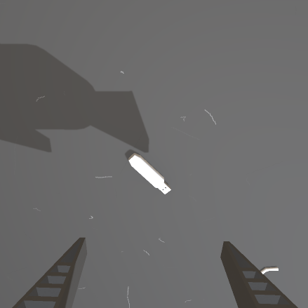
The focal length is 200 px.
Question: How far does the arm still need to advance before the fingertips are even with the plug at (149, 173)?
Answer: 0.074 metres

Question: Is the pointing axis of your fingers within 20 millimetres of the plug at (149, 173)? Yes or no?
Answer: yes

